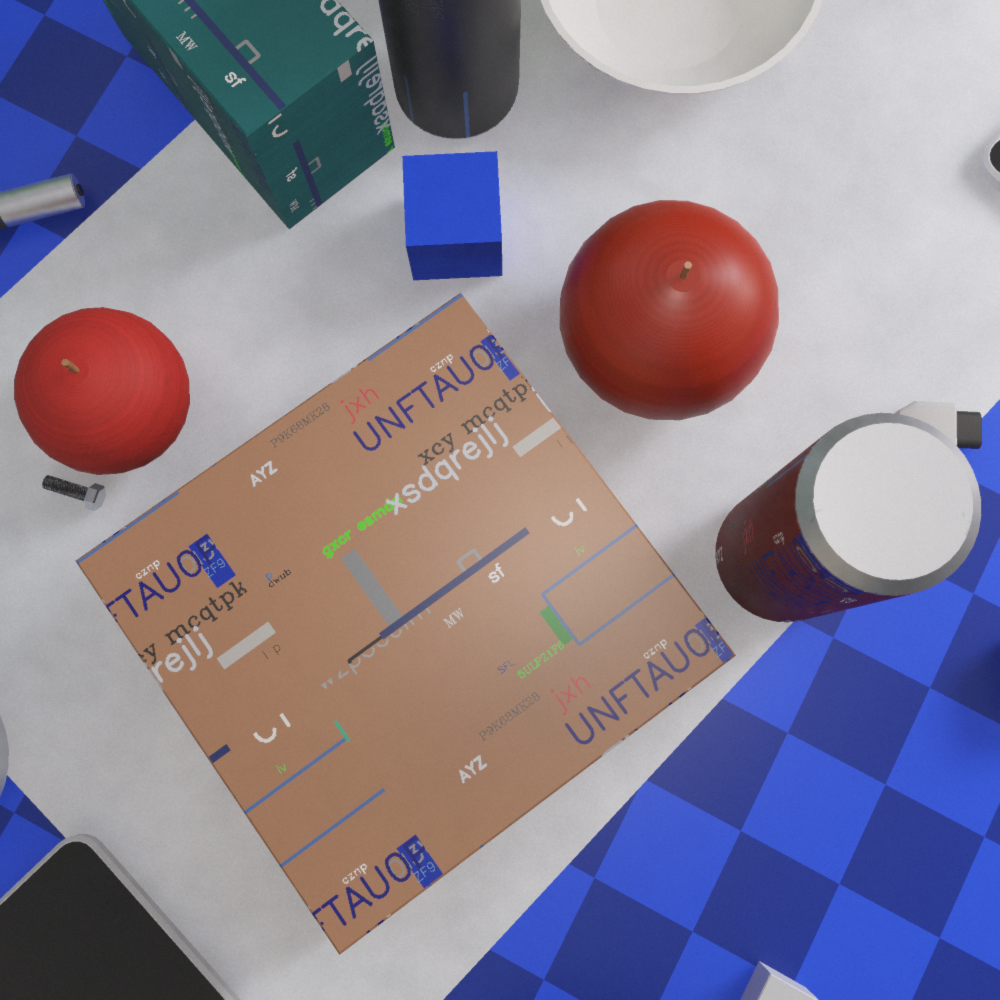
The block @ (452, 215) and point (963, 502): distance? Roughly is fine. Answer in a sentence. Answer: Point (963, 502) lies at a distance from the block @ (452, 215) of about 220 mm.
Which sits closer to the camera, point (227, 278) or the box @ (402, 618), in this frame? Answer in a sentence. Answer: Of the two, point (227, 278) and the box @ (402, 618), the one nearest the camera is the box @ (402, 618).
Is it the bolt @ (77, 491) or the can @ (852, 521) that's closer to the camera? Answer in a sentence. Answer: Between the bolt @ (77, 491) and the can @ (852, 521), the one that comes first in depth is the can.
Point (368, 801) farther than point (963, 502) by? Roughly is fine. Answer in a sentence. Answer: The range offset of point (368, 801) beyond point (963, 502) is 61 mm.
